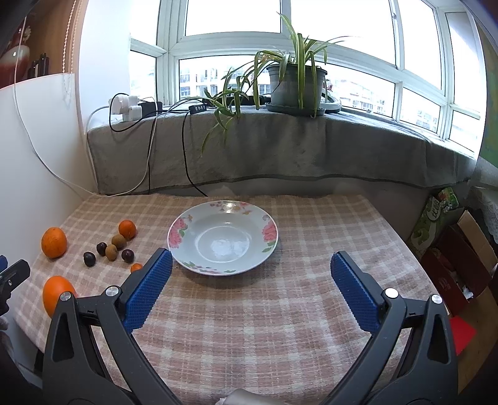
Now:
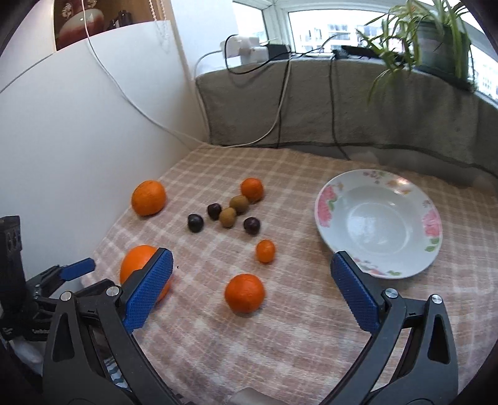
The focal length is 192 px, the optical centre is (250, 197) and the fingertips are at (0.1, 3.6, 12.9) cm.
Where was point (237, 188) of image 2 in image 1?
[117, 230]
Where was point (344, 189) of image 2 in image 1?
[193, 219]
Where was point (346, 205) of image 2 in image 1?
[194, 230]
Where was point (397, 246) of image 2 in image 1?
[239, 254]
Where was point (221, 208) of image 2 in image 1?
[106, 246]
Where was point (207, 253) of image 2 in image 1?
[100, 280]
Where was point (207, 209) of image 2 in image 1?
[97, 248]
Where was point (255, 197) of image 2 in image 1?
[129, 235]
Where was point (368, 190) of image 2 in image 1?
[215, 216]
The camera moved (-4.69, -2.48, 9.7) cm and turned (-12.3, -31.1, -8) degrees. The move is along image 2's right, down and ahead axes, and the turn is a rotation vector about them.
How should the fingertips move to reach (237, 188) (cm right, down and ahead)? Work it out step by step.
Same point in image 1: (117, 230)
Lens distortion: too large to triangulate
Depth ≈ 34.1 cm
Right of the camera = (x - centre x) · depth / focal length = (237 - 250) · 34.1 / 192 = -2.3 cm
Down from the camera = (y - centre y) · depth / focal length = (188 - 197) · 34.1 / 192 = -1.6 cm
From the fingertips = (right, down, depth) - fingertips = (-2.3, -1.6, 34.1) - (0.1, 3.6, 12.9) = (-2.4, -5.2, 21.2) cm
Is that point where the fingertips would close? no
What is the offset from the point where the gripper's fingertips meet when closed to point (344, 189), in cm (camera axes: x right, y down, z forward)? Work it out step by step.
Same point in image 1: (193, 219)
Lens distortion: too large to triangulate
Depth ≈ 25.1 cm
Right of the camera ≈ 13.5 cm
Down from the camera ≈ -1.1 cm
From the fingertips = (right, down, depth) - fingertips = (13.5, -1.1, 25.1) - (0.1, 3.6, 12.9) = (13.4, -4.7, 12.2) cm
Is that point where the fingertips would close? no
